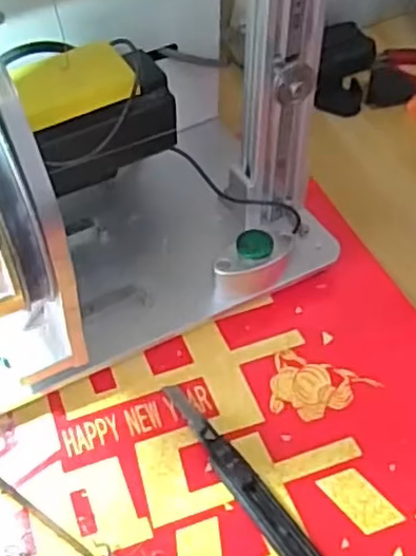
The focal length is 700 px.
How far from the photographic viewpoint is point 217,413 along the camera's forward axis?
42.0 centimetres

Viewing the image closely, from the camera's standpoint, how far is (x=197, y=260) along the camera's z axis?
1.606ft

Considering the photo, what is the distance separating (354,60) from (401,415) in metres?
0.346

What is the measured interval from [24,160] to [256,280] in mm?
197

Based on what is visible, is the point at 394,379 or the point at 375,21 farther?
the point at 375,21

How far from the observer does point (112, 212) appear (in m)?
0.504

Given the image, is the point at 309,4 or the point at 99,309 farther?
the point at 99,309

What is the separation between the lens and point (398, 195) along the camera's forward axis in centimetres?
55.5

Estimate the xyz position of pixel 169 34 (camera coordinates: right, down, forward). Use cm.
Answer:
(-2.9, -17.6, 51.0)

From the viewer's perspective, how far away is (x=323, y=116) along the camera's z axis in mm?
606

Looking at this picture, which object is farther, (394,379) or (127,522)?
(394,379)

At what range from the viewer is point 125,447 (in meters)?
0.406

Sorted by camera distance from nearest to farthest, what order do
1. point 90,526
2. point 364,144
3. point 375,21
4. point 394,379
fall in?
point 90,526
point 394,379
point 364,144
point 375,21

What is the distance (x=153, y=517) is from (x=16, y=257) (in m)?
0.174

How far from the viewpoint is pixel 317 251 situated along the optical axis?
487 mm

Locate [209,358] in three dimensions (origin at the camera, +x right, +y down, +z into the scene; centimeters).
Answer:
(0.0, 5.1, 44.7)

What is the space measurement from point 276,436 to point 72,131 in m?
0.218

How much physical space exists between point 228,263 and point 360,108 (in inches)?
9.76

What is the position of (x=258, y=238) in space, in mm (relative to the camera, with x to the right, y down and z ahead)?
(31, -24, 444)

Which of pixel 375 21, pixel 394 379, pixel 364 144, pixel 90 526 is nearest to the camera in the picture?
pixel 90 526

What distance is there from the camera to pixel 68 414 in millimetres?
420

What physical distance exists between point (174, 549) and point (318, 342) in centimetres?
16.0

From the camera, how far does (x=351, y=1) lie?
65.4 cm
